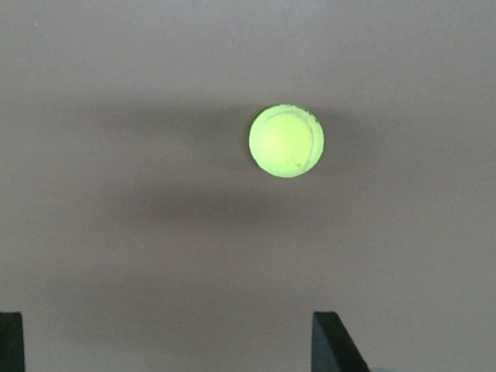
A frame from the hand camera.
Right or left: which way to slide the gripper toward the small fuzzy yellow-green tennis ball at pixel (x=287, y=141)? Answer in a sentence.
Horizontally, the small fuzzy yellow-green tennis ball at pixel (x=287, y=141) is offset from the gripper to the right.
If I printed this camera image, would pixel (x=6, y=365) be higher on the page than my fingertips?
No.
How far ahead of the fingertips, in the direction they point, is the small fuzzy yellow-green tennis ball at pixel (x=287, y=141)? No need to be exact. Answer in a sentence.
Measured along the approach axis, the fingertips are short of the small fuzzy yellow-green tennis ball at pixel (x=287, y=141) by 261 mm.
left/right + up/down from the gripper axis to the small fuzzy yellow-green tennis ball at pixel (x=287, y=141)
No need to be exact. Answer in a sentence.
The alignment correction needed for the small fuzzy yellow-green tennis ball at pixel (x=287, y=141) in the gripper's own frame is 85 mm to the right and 34 mm up.
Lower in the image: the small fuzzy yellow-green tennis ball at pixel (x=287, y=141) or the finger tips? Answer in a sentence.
In the image, the finger tips appear lower than the small fuzzy yellow-green tennis ball at pixel (x=287, y=141).
